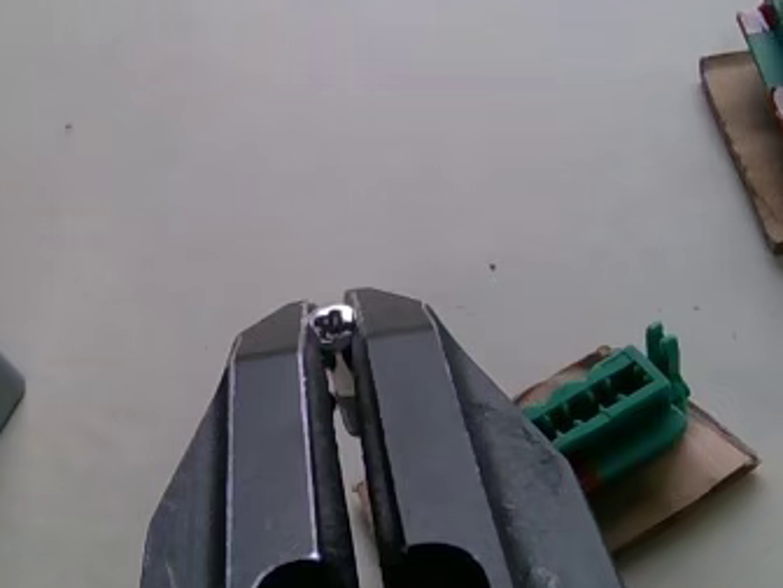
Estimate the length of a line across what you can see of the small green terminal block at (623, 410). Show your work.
Physical size ≈ 1.4 cm
Edges: (595, 368), (653, 455)
Apparent size = √((653 - 595)² + (455 - 368)²) = 105 px
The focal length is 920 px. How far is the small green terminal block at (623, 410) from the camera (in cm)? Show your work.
Distance = focal length × physical size / apparent size = 920 × 1.4 / 105 = 12.3 cm
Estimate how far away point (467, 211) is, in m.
0.159
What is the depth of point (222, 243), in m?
0.171
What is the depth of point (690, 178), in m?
0.151
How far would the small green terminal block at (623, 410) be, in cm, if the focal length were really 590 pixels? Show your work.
Distance = focal length × physical size / apparent size = 590 × 1.4 / 105 = 7.9 cm
